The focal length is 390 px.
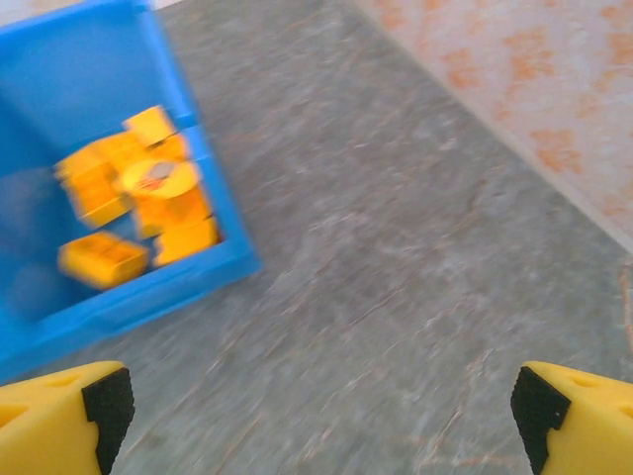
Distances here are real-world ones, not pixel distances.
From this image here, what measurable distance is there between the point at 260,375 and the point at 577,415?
22.1 centimetres

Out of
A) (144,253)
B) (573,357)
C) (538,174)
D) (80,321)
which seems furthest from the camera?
(538,174)

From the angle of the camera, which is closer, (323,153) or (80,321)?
(80,321)

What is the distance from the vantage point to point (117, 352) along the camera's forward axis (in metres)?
0.279

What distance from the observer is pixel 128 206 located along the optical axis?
328 mm

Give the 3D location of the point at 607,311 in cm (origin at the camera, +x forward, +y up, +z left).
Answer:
(26.7, -5.4, -20.0)

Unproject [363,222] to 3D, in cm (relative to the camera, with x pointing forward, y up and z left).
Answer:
(31.7, 1.0, -3.5)

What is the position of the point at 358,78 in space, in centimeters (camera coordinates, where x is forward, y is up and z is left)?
(40.1, 16.2, -3.9)

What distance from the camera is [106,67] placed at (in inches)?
13.18

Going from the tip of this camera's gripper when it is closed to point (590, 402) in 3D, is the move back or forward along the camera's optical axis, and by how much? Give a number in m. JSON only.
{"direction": "back", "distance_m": 0.024}

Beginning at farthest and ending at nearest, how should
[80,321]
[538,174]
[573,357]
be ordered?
[538,174] > [573,357] > [80,321]

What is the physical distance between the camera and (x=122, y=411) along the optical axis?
90 millimetres

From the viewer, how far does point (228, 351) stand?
0.897 ft

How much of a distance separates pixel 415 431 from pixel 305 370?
0.263ft

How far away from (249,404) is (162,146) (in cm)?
23.4

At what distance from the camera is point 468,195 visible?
1.055 feet

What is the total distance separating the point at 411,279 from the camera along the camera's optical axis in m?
0.289

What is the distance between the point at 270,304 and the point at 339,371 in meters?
0.070

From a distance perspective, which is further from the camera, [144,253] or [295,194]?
[295,194]

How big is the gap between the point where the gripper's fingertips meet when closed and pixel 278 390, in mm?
182

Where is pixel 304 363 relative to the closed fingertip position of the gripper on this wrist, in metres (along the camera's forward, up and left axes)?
(0.172, -0.054, 0.012)

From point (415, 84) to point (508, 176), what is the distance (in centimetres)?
13.6

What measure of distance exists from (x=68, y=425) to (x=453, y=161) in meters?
0.329

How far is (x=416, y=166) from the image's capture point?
0.340 m

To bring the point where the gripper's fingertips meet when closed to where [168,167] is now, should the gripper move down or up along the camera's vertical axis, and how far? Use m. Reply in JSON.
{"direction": "up", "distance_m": 0.083}

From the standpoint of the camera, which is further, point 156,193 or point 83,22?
point 83,22

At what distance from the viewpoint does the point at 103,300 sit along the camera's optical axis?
0.240m
